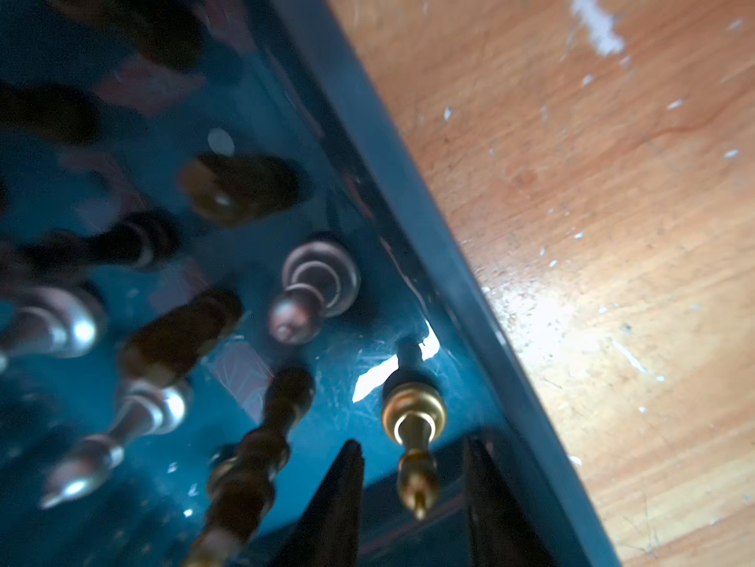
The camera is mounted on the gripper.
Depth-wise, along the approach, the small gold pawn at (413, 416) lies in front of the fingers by 2.1 centimeters.
